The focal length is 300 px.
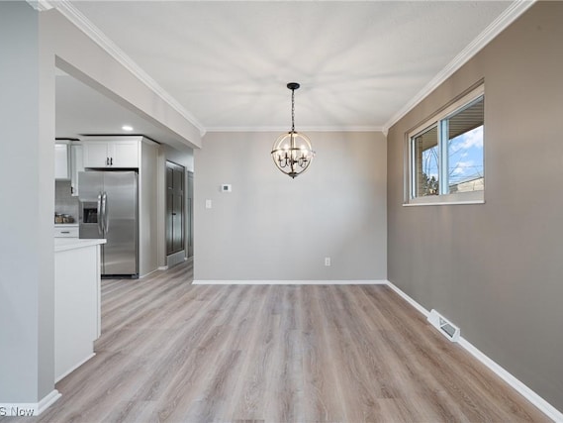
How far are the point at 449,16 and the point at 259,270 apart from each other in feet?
12.5

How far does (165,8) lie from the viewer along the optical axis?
1.94m

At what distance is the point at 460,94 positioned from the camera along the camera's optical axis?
2526 millimetres

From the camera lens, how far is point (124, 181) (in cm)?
516

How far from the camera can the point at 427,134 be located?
11.3 feet

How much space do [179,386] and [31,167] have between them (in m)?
1.56

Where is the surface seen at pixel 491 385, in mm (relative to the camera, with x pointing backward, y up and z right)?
(-1858, -1105, 1333)

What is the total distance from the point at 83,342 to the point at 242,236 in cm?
264

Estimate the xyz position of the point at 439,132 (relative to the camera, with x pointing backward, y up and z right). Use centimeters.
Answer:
(-306, 82, 165)

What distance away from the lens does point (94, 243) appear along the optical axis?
2.40 m

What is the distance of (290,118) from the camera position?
4.17m

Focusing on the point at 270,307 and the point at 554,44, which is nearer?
the point at 554,44

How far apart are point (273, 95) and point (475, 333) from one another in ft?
9.55

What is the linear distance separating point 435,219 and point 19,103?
10.9 ft

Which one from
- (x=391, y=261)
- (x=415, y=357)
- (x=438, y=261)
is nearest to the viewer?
(x=415, y=357)

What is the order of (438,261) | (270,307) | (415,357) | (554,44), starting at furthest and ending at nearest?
(270,307), (438,261), (415,357), (554,44)

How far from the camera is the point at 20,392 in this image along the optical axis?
5.69 ft

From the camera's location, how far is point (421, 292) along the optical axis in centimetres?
333

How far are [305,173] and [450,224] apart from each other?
7.86 feet

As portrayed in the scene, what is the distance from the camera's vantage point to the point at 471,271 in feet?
7.72

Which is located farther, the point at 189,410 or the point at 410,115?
the point at 410,115

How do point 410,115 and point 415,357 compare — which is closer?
point 415,357

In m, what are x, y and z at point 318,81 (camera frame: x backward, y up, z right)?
(-2.95, 1.27, 0.36)
